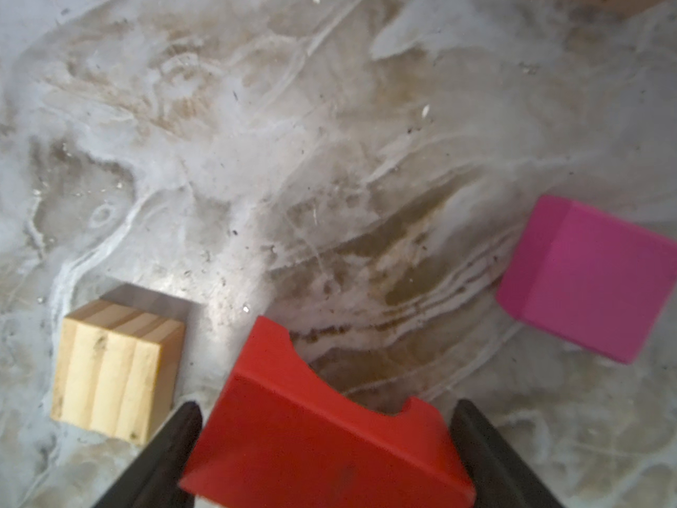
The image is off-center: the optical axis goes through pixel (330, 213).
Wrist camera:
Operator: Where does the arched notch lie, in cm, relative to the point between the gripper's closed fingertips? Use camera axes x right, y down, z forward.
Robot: 0.0, -0.7, -2.3
